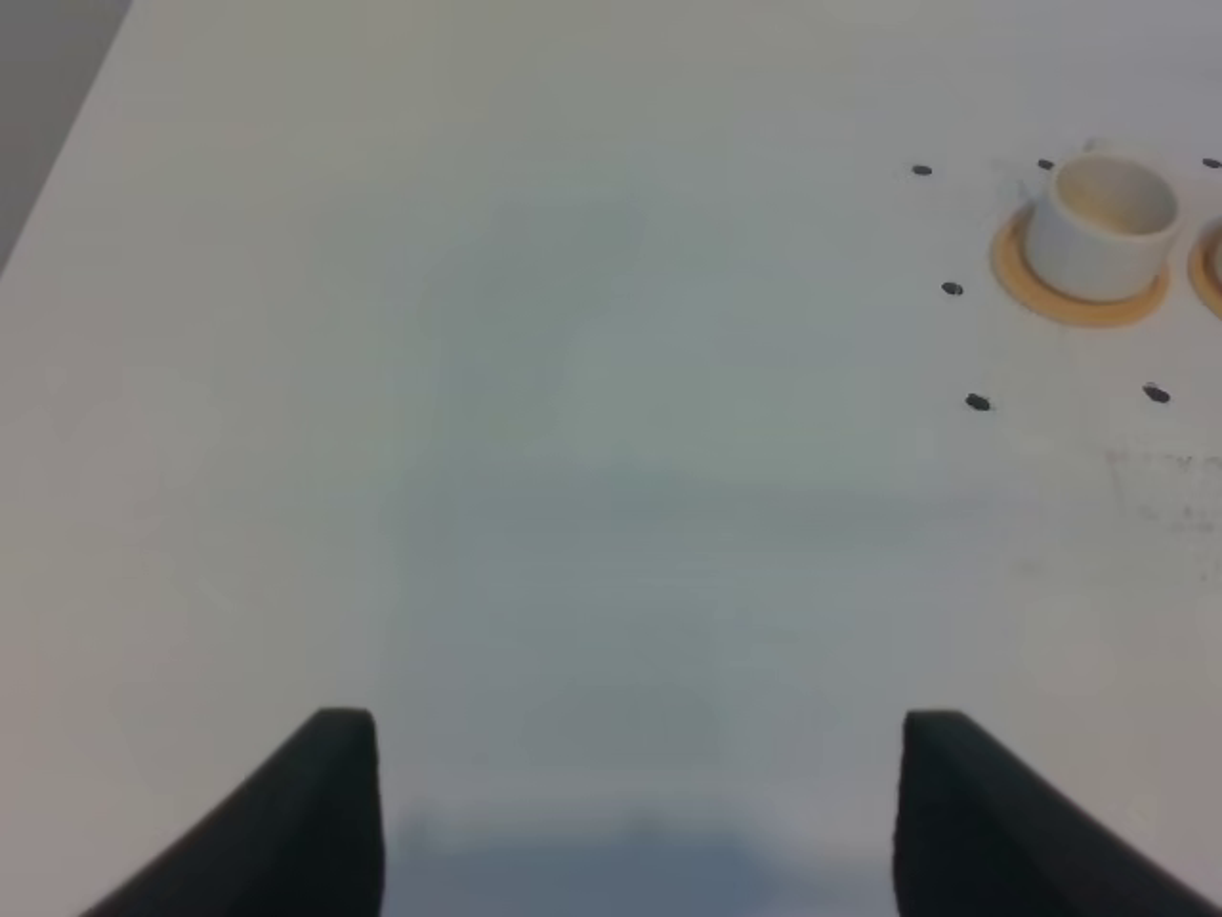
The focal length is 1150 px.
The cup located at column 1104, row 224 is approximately 49 millimeters in width.
